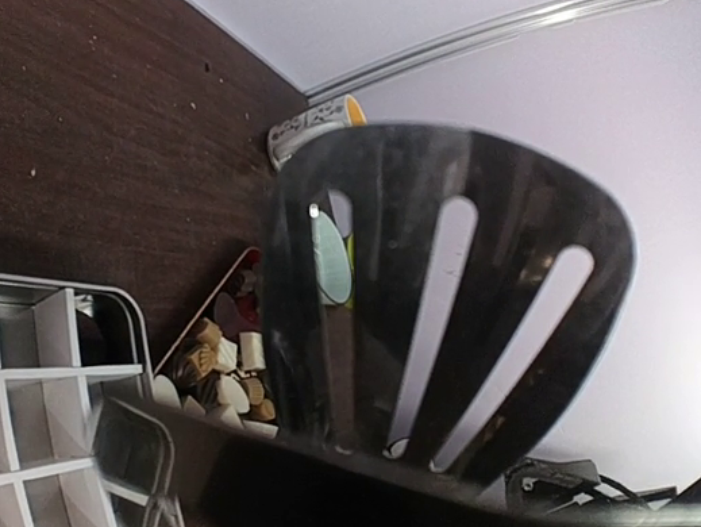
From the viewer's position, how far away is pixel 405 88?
77.4cm

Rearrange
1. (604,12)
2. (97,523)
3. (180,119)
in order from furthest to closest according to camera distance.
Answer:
(604,12)
(180,119)
(97,523)

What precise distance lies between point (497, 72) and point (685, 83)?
337mm

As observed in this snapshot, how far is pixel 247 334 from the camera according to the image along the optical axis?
16.09 inches

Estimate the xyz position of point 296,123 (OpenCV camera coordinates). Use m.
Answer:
(-0.068, -0.177, 0.556)

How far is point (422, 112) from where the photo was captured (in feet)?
2.49

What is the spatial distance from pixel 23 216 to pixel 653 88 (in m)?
0.84

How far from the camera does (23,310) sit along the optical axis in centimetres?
21.8

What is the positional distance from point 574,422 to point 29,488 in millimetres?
688

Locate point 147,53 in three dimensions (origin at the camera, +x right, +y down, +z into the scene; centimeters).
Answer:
(-19.9, -20.8, 38.7)

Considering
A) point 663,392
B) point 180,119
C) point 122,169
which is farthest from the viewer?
point 663,392

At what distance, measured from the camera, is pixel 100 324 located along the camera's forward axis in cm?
24.4

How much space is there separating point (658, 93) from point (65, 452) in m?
0.87

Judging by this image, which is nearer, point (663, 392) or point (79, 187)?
point (79, 187)

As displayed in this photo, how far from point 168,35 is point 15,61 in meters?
0.22

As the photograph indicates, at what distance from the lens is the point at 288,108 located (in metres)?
0.68

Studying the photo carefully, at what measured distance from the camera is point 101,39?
0.33 meters

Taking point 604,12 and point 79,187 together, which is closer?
point 79,187

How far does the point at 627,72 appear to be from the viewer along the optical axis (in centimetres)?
62.6

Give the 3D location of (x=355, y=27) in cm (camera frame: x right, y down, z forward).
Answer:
(0.9, -37.1, 65.4)

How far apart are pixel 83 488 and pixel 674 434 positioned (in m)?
0.75

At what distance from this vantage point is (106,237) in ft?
0.98
